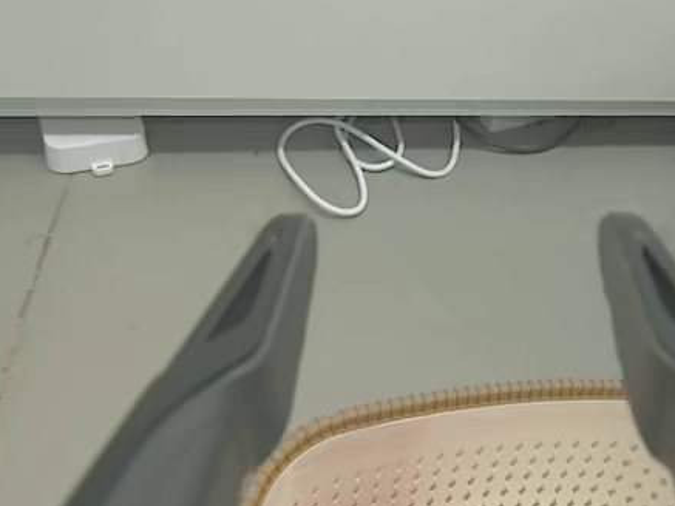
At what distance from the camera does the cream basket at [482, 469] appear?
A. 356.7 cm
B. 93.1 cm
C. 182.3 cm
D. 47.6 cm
D
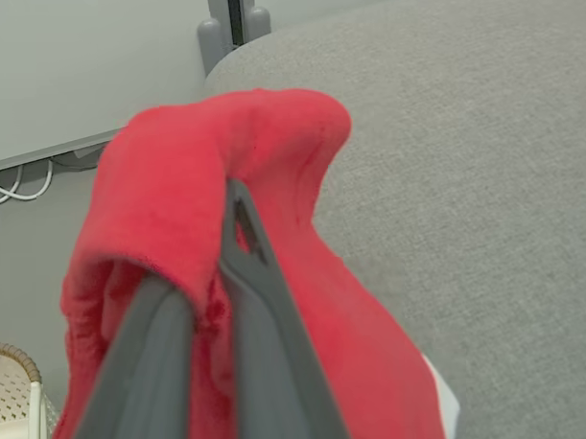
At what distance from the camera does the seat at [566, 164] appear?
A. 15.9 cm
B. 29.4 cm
B
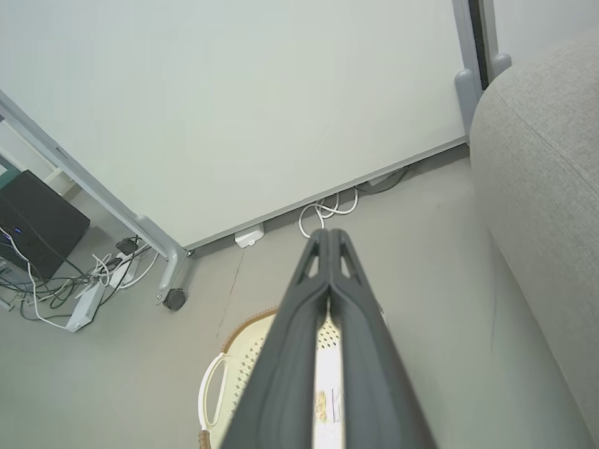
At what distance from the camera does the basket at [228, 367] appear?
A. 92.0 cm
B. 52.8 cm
B
